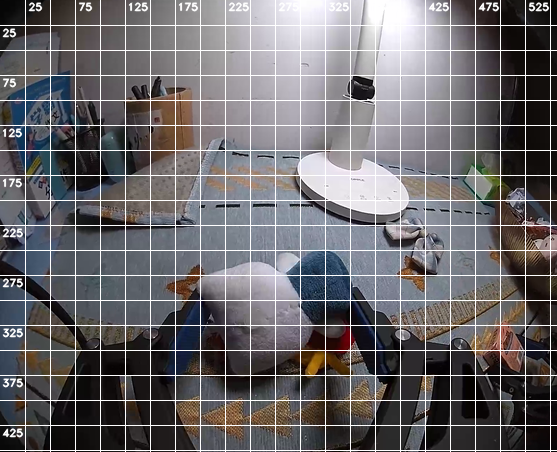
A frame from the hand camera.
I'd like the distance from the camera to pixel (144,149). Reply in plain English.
The camera is separated from pixel (144,149) by 22.4 cm.
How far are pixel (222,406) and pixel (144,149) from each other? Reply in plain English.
Pixel (222,406) and pixel (144,149) are 27.6 cm apart.
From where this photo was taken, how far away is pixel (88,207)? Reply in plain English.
In this image, the depth of pixel (88,207) is roughly 16.8 cm.
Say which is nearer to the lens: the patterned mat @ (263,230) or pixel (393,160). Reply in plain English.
Looking at the patterned mat @ (263,230) and pixel (393,160), what sits nearer the lens is the patterned mat @ (263,230).
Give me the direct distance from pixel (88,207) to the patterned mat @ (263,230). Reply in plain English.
As the crow flies, pixel (88,207) to the patterned mat @ (263,230) is 19.5 cm.
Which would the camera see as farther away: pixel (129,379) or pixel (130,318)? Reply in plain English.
As for pixel (129,379) and pixel (130,318), the farther away is pixel (130,318).
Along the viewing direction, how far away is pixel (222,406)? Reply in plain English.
The photo places pixel (222,406) at a depth of 9.3 cm.
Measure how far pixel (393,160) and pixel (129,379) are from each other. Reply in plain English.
A straight line from pixel (393,160) to pixel (129,379) would be 48.4 cm long.
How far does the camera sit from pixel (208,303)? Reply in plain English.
In this image, the depth of pixel (208,303) is roughly 9.8 cm.
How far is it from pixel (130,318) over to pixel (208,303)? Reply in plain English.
Going straight from pixel (130,318) to pixel (208,303) covers 8.8 cm.
